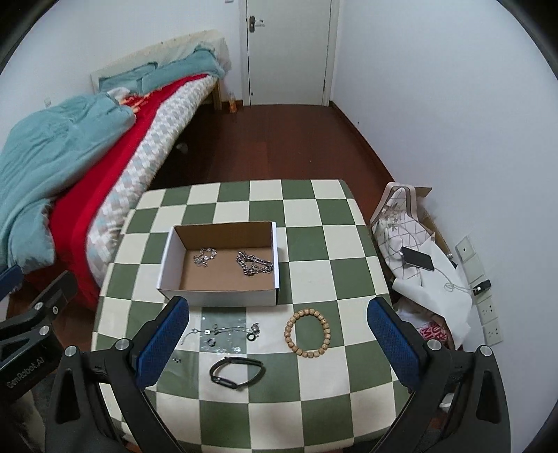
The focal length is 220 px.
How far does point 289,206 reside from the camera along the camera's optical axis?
1.569 feet

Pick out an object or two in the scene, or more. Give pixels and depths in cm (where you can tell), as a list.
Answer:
- phone [416, 259]: 67.0 cm
- wooden bead bracelet [308, 332]
- closed door [289, 49]
- open white cardboard box [219, 296]: 29.5 cm
- black band [237, 375]
- thinner silver chain [205, 257]

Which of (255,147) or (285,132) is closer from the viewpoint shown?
(255,147)

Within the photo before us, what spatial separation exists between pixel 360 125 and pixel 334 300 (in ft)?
5.354

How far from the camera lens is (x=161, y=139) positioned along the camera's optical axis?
0.720m

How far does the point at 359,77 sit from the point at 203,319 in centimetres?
188.1

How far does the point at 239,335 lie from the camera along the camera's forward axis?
31.2cm

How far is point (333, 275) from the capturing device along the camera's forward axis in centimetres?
37.8

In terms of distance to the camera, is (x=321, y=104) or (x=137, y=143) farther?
(x=321, y=104)

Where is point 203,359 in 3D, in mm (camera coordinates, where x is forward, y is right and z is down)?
(284, -116, 192)

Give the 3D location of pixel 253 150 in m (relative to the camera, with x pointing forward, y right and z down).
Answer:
(1.434, -0.169, -0.615)

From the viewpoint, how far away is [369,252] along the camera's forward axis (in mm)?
409

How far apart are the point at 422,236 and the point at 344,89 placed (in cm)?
165.3

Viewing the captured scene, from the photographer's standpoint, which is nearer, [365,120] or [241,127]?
[365,120]

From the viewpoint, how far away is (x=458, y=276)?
0.588m

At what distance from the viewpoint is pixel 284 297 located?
0.353 m

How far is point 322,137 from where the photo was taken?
1.591 metres

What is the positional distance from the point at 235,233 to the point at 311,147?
1321 millimetres
